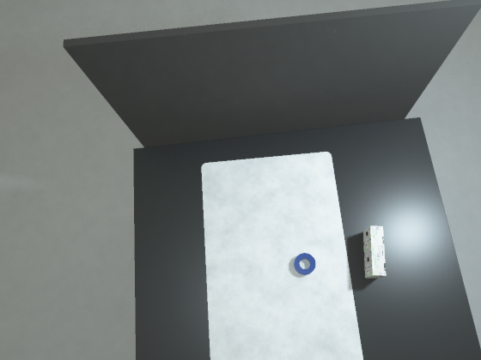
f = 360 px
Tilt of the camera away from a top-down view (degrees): 21 degrees
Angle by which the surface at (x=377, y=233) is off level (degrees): 0 degrees
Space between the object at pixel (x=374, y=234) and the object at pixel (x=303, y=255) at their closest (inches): 5.8 inches
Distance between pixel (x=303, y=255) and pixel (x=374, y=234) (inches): 8.3 inches
